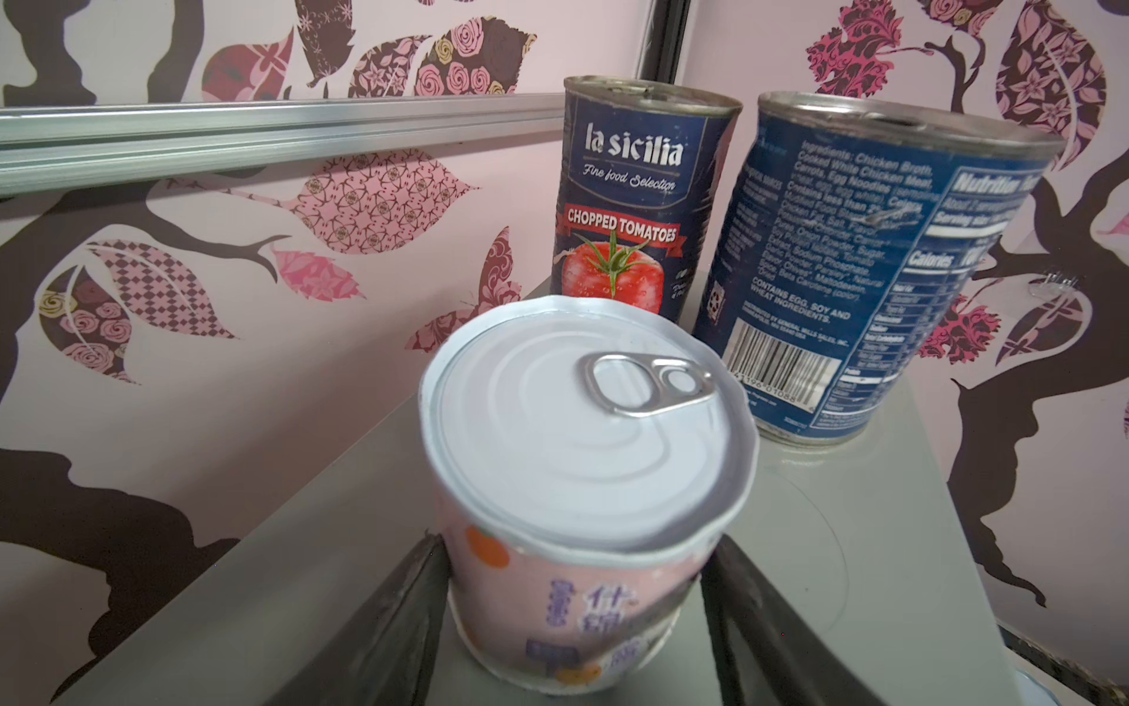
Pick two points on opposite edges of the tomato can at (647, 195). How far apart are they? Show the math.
Physical span: about 6.5 cm
Endpoints: (561, 175), (710, 211)
Span in pixels = sqrt((710 - 561)^2 + (211 - 175)^2) = 153 px
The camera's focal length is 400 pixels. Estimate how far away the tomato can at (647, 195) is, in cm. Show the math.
Depth = focal length * physical span / span in pixels = 400 * 6.5 / 153 = 17.0 cm
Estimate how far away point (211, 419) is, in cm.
31.1
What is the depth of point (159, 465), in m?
0.297
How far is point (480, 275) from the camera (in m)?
0.471
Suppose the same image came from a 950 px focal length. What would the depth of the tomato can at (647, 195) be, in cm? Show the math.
Depth = focal length * physical span / span in pixels = 950 * 6.5 / 153 = 40.4 cm
